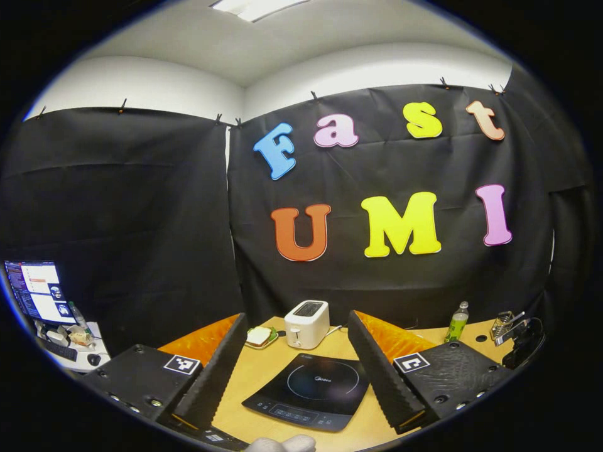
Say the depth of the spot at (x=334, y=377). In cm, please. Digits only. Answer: 39.4
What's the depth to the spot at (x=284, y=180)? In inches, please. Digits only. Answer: 38.8
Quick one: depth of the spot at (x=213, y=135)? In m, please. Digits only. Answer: 1.043
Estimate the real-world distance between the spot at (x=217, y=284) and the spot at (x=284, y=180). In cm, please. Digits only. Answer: 71.0
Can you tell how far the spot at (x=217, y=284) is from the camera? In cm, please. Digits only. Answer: 95.9
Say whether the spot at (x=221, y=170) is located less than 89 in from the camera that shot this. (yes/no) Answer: Yes.
